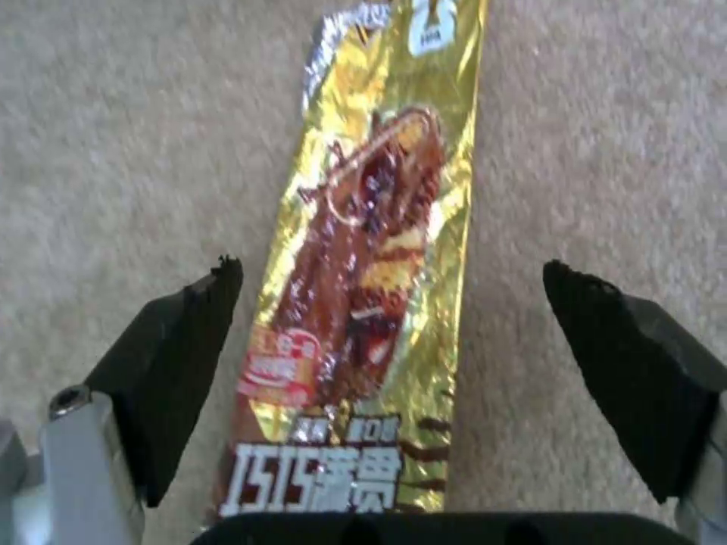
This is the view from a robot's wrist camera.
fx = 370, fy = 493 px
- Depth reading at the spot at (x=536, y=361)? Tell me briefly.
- 0.138 metres from the camera.
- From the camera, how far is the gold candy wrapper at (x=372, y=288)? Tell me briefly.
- Roughly 0.130 metres from the viewpoint.
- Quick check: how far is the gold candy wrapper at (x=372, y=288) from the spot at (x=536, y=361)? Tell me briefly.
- ~0.066 metres
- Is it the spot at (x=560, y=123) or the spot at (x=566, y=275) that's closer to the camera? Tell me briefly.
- Should be the spot at (x=566, y=275).
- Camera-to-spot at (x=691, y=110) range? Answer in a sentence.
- Its depth is about 0.161 metres.
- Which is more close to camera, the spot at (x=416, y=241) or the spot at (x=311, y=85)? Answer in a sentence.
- The closer one is the spot at (x=416, y=241).
